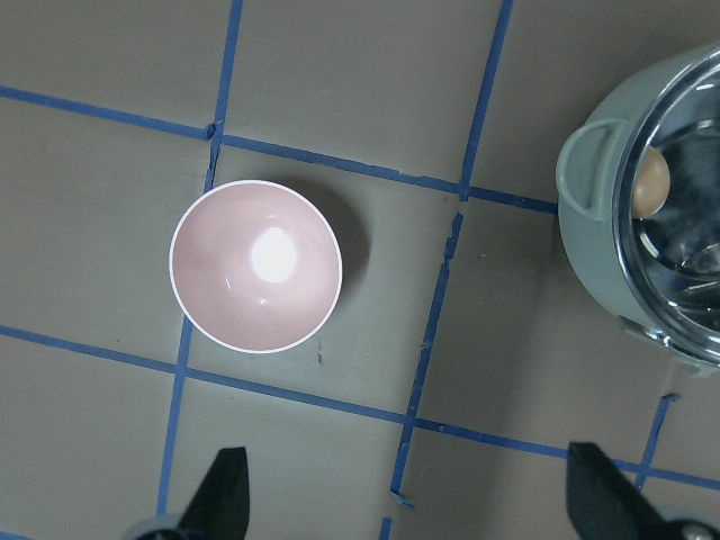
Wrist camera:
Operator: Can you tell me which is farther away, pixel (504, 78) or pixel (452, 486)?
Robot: pixel (452, 486)
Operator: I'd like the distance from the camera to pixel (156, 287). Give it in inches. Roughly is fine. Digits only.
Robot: 21
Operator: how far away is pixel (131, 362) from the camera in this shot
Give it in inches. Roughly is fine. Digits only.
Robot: 21
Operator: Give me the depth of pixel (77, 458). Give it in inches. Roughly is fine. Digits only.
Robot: 22
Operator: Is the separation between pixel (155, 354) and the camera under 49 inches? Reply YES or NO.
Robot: YES
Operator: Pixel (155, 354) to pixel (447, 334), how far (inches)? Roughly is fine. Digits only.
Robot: 12
